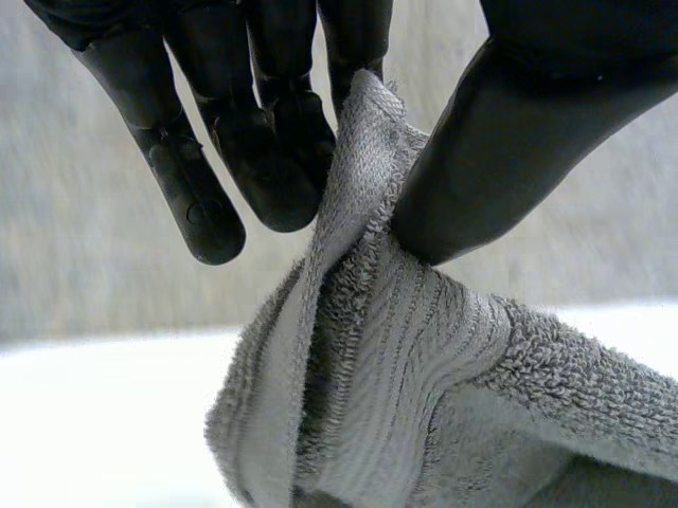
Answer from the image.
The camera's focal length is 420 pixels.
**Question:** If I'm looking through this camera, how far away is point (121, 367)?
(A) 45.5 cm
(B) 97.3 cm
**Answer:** A

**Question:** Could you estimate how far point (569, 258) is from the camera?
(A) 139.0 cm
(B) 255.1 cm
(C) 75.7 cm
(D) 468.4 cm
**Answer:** C

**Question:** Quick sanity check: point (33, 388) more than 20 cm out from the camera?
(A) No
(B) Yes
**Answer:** B

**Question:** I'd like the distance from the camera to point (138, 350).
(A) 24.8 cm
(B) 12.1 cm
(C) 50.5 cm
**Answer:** C

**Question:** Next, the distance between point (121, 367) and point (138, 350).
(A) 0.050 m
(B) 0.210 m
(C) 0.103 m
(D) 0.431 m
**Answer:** A

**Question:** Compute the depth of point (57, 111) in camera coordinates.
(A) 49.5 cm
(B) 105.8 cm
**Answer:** A

